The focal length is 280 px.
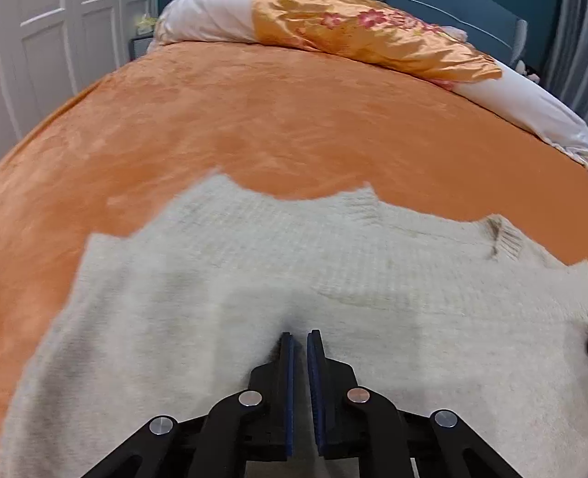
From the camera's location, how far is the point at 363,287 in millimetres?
148

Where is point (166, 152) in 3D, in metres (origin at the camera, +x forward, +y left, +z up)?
(0.250, 0.123, 0.087)

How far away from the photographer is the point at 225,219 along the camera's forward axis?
16.4 centimetres

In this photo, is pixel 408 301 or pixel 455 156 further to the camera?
pixel 455 156

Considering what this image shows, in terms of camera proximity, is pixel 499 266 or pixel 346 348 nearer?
pixel 346 348

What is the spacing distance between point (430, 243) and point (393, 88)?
0.457m

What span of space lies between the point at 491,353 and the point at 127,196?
28.8 centimetres

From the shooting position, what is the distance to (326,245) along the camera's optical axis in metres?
0.167

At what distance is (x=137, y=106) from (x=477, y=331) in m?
0.454

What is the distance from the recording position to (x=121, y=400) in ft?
0.283

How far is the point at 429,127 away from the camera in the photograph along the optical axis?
0.387m

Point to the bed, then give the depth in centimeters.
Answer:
[246, 123], 30.4 centimeters

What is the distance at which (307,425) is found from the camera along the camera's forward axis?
0.316 ft

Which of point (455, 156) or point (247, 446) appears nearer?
point (247, 446)

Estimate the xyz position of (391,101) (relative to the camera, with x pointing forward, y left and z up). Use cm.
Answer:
(44.0, -16.9, 24.7)

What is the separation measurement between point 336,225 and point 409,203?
0.319ft

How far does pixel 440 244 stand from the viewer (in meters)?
0.196

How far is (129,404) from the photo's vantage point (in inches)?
3.39
